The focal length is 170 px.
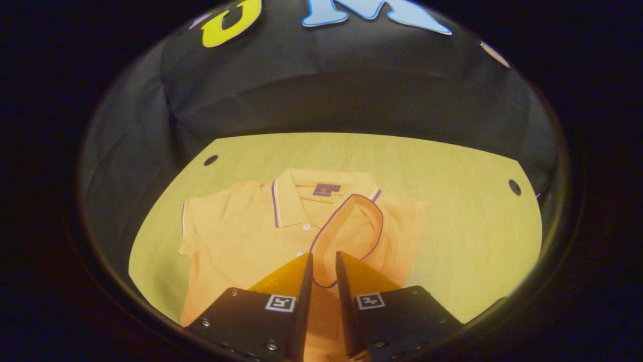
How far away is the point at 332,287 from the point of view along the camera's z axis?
0.462 ft

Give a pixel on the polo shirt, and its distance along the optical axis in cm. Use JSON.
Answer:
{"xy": [240, 236], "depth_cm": 20.5}

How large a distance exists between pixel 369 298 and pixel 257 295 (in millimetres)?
60

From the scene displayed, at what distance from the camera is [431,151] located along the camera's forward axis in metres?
0.346

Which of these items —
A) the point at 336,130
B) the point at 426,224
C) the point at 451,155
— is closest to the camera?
the point at 426,224

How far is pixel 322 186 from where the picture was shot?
0.279m

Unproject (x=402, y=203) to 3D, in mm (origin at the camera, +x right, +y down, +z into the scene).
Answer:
(116, 31, 210)

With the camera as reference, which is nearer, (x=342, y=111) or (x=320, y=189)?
(x=320, y=189)

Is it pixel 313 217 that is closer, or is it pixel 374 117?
pixel 313 217

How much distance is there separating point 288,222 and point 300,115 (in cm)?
36.2

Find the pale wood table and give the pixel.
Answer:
(467, 225)

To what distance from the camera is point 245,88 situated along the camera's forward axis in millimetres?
379

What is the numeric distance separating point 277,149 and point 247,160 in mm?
87

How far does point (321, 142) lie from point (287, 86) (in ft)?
0.692

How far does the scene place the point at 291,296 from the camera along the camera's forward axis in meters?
0.067

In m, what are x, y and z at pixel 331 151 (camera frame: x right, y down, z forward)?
(0.023, -0.091, 0.377)

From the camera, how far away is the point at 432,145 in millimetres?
369

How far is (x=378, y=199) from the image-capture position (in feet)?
0.774

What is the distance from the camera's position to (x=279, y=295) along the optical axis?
0.066m
